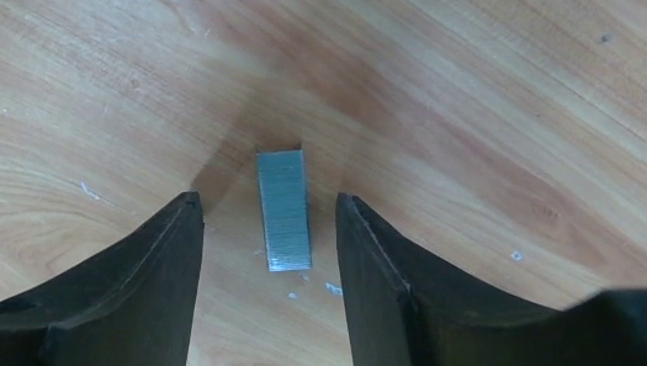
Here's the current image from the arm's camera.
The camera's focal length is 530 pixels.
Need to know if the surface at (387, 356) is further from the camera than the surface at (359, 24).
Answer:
No
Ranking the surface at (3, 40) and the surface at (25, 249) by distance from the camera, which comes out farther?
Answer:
The surface at (25, 249)
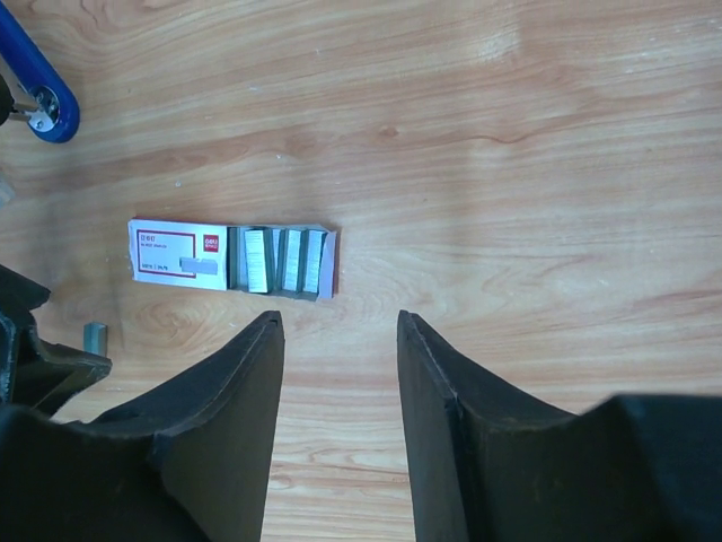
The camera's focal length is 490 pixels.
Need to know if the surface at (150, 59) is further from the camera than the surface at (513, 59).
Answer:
Yes
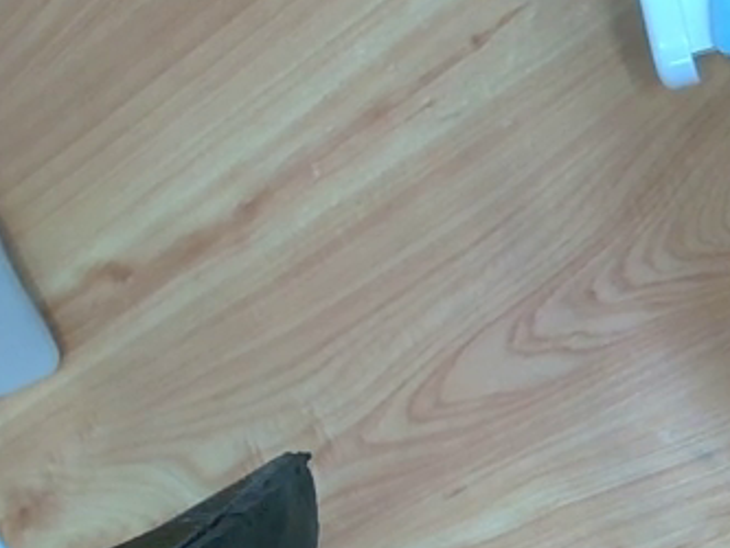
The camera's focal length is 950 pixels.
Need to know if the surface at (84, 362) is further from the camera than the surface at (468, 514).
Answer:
Yes
